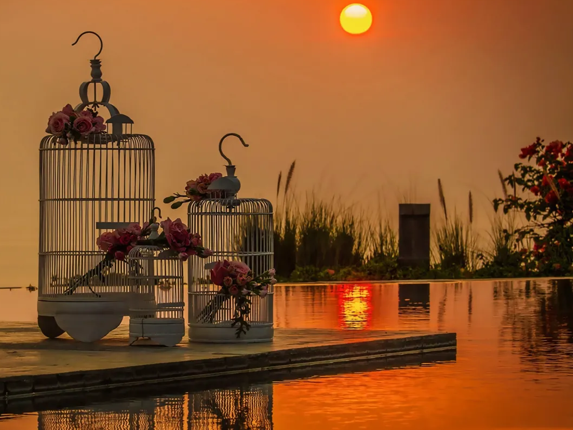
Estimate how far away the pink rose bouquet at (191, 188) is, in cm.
1400.1
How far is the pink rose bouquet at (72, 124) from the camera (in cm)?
1422.4
